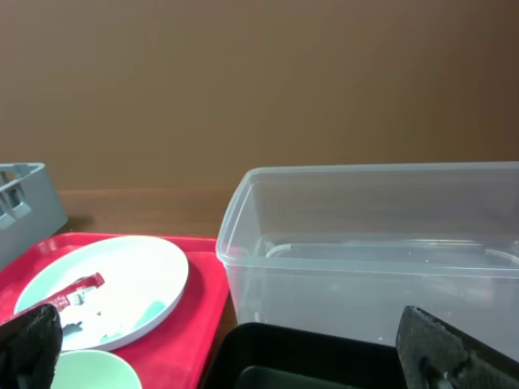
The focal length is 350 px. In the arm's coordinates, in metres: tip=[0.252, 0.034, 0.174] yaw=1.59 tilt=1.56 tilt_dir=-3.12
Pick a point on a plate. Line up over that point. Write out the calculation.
Plate: pixel (140, 263)
Going straight down, the gripper lands: below the picture
Offset right in the picture ≈ -0.132 m
Offset up in the picture ≈ 0.287 m
Picture right, in the arm's axes = (cos(yaw), sin(yaw)) = (cos(1.59), sin(1.59)) = (-0.019, 1.000)
Picture up, in the arm's axes = (-sin(yaw), cos(yaw)) = (-1.000, -0.019)
Move = offset right × picture right + offset up × picture up = -0.132 × (-0.019, 1.000) + 0.287 × (-1.000, -0.019) = (-0.284, -0.137) m
Target = tip + move = (0.252, 0.034) + (-0.284, -0.137) = (-0.032, -0.103) m
Distance to move = √((-0.284)² + (-0.137)²) = 0.315 m
Lined up to begin with (within 0.02 m)? 0.315 ≥ 0.02, so no
